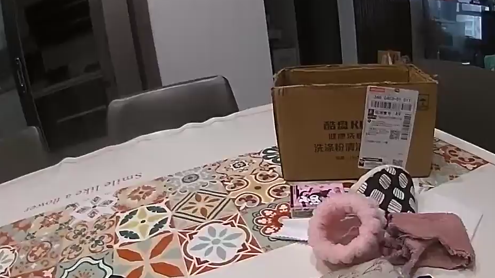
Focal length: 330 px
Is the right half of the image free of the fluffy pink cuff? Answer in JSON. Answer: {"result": "no"}
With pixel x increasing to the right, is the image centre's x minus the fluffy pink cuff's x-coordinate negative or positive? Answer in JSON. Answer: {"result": "negative"}
